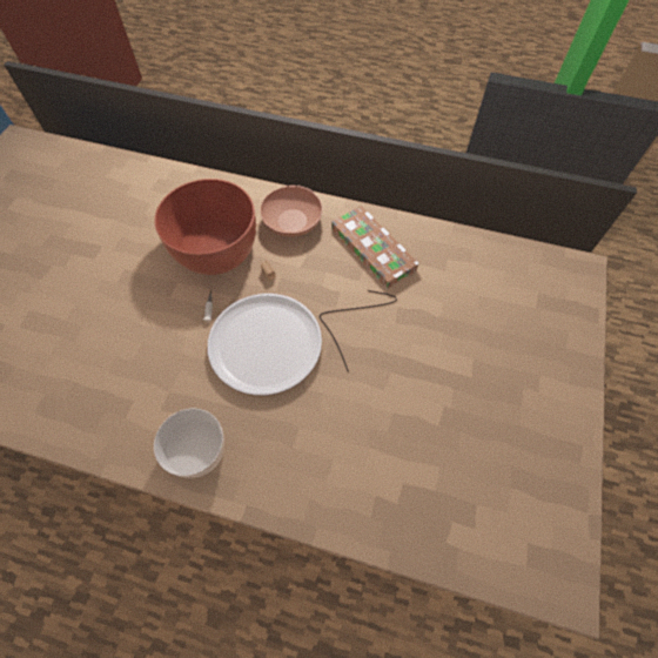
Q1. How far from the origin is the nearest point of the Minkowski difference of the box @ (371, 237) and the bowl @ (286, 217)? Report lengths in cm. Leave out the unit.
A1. 3.0

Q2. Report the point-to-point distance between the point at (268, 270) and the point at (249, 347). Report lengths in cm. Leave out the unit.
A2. 20.7

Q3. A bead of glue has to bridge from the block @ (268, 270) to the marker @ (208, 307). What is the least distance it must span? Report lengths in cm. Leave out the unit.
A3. 13.8

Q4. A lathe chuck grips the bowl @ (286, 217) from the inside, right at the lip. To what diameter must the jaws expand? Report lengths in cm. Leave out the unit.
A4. 16.3

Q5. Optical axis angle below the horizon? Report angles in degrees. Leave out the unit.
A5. 61

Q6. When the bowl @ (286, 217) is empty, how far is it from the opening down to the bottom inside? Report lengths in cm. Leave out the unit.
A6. 4.7

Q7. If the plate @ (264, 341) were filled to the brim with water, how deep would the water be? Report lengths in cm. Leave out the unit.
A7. 1.7

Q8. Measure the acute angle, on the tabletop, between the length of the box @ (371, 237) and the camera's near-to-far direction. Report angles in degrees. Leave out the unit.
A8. 36

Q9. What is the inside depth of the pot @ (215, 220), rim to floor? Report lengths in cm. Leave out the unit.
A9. 12.1

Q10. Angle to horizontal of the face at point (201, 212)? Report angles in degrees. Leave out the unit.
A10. 67

